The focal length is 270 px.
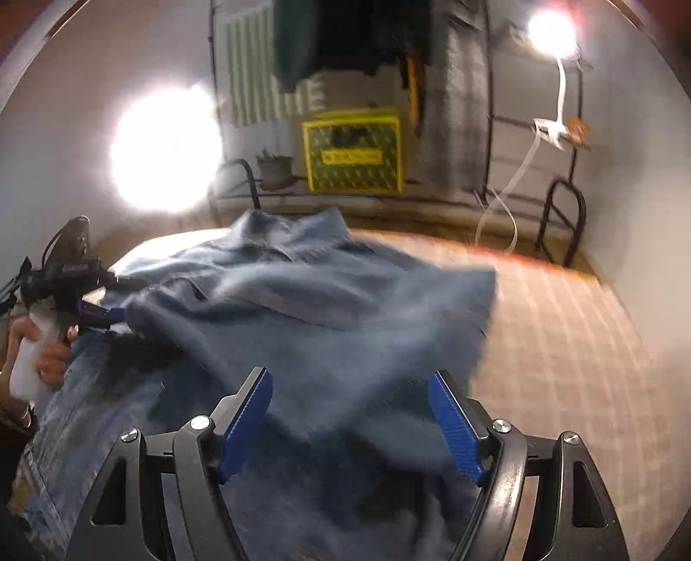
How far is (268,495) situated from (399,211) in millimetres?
1245

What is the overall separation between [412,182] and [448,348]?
0.78 meters

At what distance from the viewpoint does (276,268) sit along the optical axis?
29.9 centimetres

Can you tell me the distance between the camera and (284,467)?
160 mm

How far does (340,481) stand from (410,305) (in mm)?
160

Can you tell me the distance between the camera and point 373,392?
0.19 metres

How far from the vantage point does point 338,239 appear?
39.1cm

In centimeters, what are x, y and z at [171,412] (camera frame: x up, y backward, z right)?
(-10.7, -19.4, -16.8)

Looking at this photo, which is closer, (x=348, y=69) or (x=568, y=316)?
(x=568, y=316)

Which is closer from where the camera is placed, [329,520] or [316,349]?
[329,520]

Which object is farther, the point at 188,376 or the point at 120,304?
the point at 120,304

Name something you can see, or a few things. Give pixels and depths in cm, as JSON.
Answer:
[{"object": "tan table", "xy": [562, 328], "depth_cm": 26.3}, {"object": "yellow crate", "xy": [352, 151], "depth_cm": 78.2}]

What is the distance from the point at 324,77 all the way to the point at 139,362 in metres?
0.98

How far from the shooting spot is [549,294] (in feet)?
1.03

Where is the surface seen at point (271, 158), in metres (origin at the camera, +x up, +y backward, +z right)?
(0.587, -0.972, -0.323)

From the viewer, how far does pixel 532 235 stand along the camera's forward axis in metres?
1.01

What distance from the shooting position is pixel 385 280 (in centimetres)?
27.4

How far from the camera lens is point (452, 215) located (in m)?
1.14
